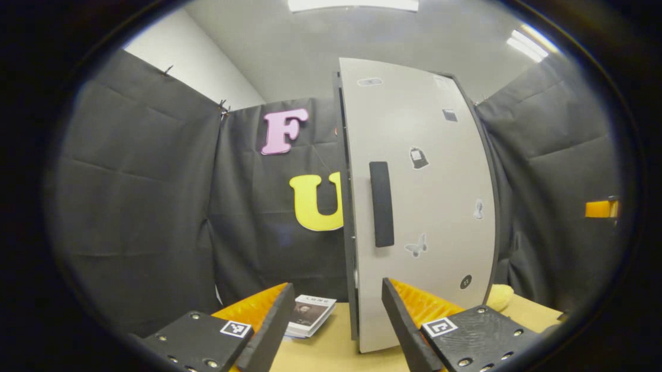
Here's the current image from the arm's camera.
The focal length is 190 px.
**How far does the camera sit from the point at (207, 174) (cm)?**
That's 97.3 cm.

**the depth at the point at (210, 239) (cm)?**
Roughly 88.2 cm from the viewpoint.

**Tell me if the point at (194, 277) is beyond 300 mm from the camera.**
yep

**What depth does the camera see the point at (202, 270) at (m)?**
About 0.747 m from the camera.

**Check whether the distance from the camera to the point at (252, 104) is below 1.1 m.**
nope

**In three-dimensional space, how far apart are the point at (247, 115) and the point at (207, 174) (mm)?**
Approximately 534 mm.

